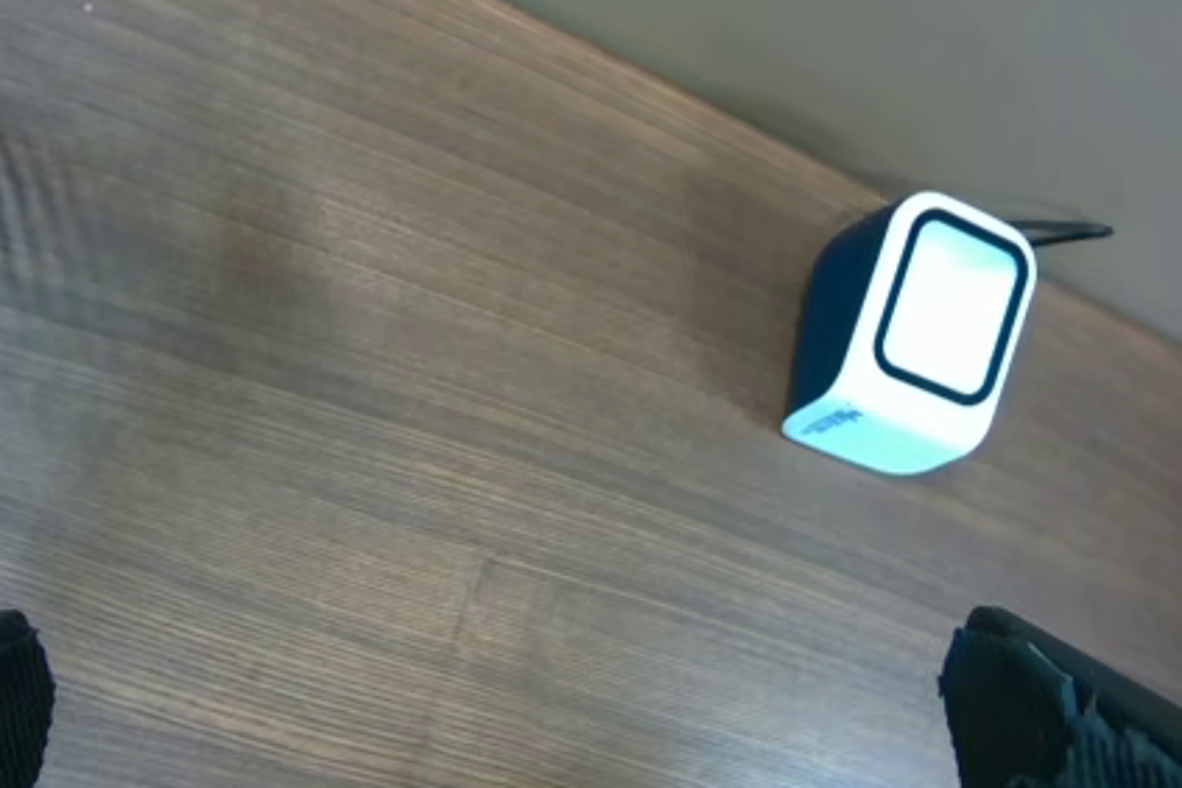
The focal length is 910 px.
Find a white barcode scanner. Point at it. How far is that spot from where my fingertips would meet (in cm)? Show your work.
Where the fingertips would meet: at (492, 660), depth ≈ 9.5 cm
White barcode scanner: at (920, 294), depth ≈ 42.7 cm
Ahead = object depth − fingertip depth = 42.7 − 9.5 = 33.2 cm
Right of the fingertips ≈ 19.9 cm
Down from the fingertips ≈ -5.5 cm
Straight-line distance = √(ahead² + right² + down²) = √(33.2² + 19.9² + (-5.5)²) = 39.1 cm
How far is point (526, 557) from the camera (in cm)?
40.8
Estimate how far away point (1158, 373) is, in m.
0.578
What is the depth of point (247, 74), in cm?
42.9
